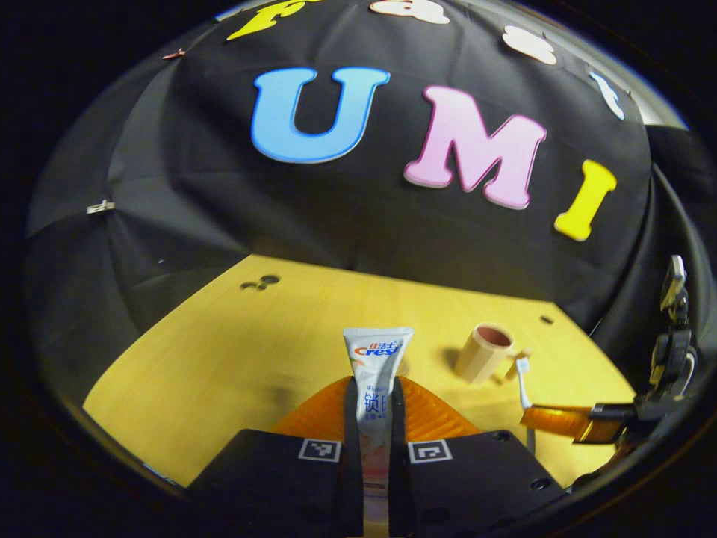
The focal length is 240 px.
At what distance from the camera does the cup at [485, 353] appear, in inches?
12.6

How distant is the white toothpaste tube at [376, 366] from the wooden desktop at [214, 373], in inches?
12.4

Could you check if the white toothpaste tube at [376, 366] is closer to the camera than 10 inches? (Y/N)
Y.

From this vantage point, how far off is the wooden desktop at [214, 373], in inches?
11.6

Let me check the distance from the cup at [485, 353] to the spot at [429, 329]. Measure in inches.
7.4

